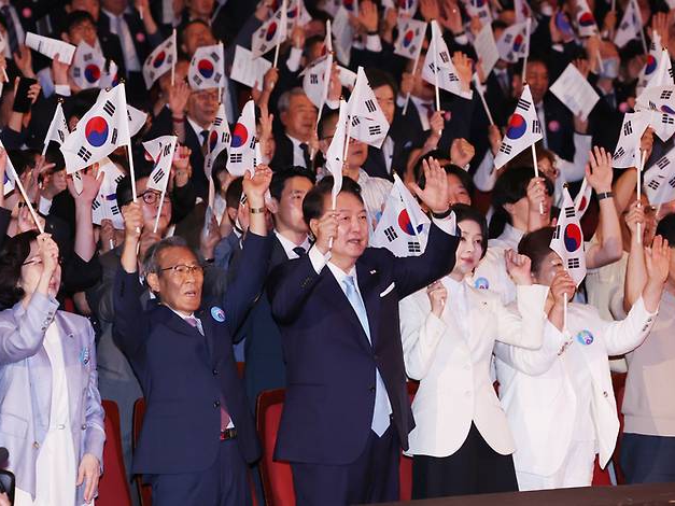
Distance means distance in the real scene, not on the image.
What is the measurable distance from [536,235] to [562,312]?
2.25ft

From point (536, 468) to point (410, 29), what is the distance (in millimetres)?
7007

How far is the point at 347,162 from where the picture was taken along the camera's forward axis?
1241cm

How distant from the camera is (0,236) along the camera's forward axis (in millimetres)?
8741

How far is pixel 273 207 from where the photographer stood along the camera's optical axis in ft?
35.7

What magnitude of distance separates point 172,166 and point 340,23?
5.41m

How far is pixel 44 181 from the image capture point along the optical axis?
11.9 m

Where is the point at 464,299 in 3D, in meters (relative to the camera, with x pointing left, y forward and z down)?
(-0.50, 10.06, 0.18)

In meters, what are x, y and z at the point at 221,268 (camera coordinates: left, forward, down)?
(0.48, 10.57, 0.06)

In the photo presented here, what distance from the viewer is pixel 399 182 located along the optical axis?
1007cm

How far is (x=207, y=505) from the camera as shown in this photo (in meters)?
9.02

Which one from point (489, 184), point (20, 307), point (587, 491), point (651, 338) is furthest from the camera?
point (489, 184)

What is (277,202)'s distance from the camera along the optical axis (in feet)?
35.7

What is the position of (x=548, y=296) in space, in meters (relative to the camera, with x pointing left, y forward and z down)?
(-0.87, 10.54, 0.18)

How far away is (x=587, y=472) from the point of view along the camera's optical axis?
10158 mm

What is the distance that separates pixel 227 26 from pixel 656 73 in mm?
6227

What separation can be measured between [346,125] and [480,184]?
163 inches

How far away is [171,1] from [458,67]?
168 inches

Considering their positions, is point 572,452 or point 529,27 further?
point 529,27

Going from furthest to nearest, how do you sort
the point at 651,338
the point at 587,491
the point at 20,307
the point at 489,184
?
the point at 489,184 → the point at 651,338 → the point at 20,307 → the point at 587,491

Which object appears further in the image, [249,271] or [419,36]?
[419,36]

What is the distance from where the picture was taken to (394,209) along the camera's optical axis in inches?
406
